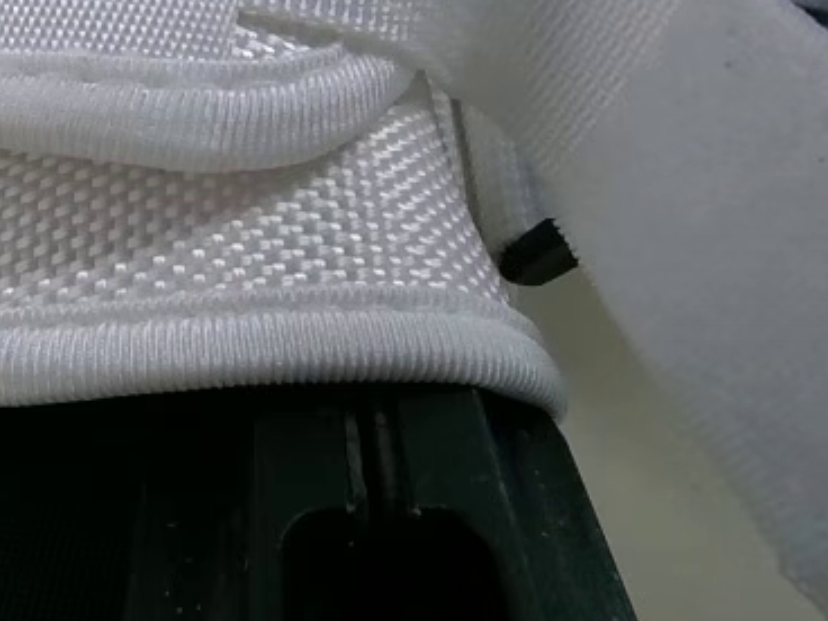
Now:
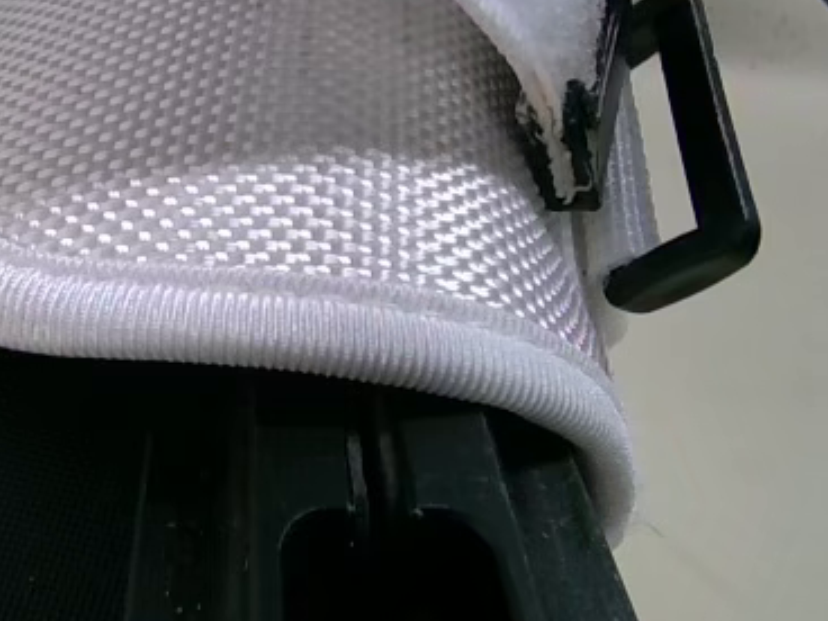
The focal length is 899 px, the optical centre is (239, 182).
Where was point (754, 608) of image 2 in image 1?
hidden
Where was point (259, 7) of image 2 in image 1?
moved
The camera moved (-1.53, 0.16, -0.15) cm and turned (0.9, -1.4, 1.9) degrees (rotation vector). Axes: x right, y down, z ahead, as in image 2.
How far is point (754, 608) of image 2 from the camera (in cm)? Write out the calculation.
Same point in image 1: hidden, so can't triangulate
Depth by eye: about 11.5 cm
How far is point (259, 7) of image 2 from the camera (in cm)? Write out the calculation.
Same point in image 1: it moved, so can't triangulate
Depth by eye: about 7.9 cm
